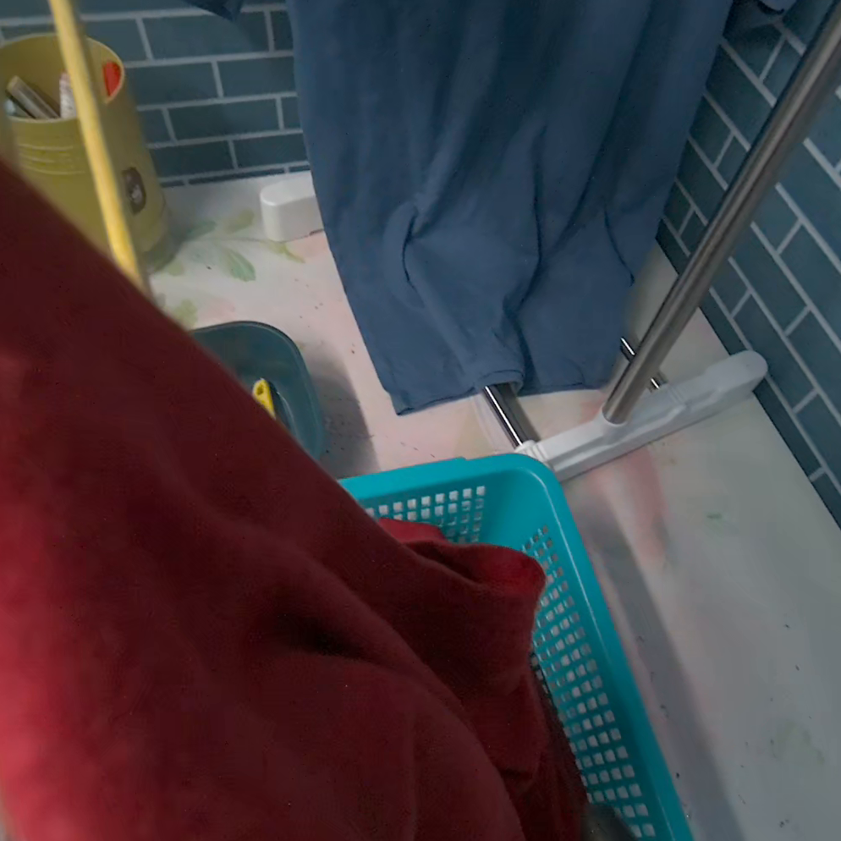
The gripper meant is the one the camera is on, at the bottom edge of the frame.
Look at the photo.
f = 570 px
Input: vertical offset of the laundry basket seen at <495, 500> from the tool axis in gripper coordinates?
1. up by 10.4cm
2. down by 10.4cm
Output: 2
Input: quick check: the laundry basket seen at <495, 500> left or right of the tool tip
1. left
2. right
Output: 2
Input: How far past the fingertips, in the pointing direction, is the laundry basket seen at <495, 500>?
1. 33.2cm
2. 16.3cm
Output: 1
